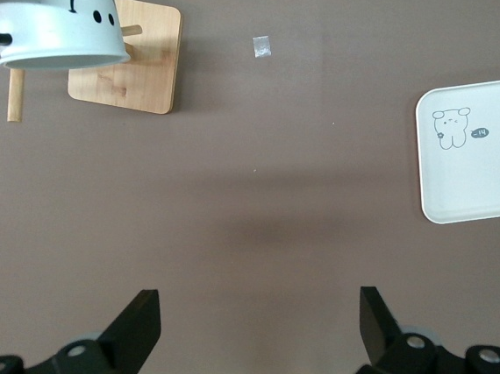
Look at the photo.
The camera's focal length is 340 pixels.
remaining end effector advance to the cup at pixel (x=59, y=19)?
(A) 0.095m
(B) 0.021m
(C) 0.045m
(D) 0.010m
(A) 0.095m
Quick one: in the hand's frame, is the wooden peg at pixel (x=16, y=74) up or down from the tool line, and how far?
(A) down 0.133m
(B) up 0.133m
(B) up 0.133m
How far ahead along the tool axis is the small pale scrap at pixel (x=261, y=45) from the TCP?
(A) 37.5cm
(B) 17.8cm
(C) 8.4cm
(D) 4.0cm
(A) 37.5cm
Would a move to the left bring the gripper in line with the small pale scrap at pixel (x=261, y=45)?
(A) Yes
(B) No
(A) Yes
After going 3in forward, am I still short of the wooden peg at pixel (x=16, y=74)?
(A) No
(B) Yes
(B) Yes
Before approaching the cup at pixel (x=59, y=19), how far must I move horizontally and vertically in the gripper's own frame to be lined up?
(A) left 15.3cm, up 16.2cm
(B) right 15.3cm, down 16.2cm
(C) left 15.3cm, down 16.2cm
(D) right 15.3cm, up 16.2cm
(A) left 15.3cm, up 16.2cm
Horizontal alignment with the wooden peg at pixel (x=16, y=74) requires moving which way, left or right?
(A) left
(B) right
(A) left
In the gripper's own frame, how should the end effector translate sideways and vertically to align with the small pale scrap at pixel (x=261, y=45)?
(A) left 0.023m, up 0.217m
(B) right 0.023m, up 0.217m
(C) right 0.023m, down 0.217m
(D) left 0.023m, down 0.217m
(A) left 0.023m, up 0.217m
